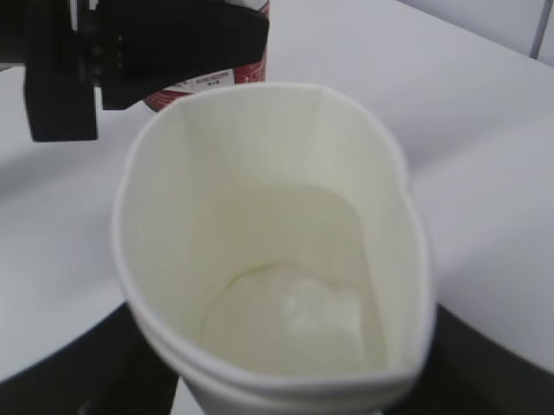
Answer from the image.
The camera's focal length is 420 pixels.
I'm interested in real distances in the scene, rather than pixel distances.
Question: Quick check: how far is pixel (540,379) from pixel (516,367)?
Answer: 0.4 cm

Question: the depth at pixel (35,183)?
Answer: 39.1 cm

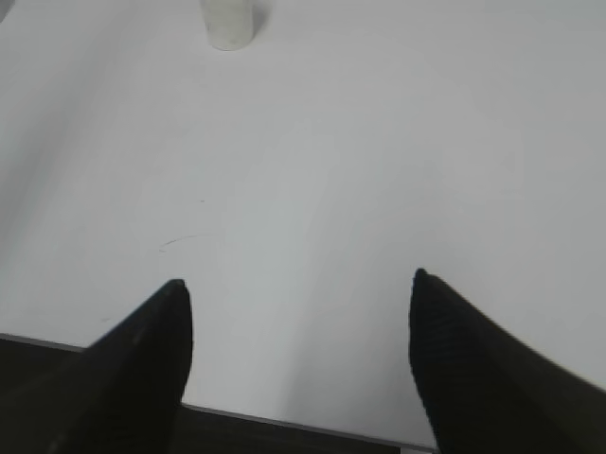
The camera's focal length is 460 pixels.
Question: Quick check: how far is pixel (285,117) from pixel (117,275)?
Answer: 21.9 cm

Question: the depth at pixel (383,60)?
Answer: 52.1 cm

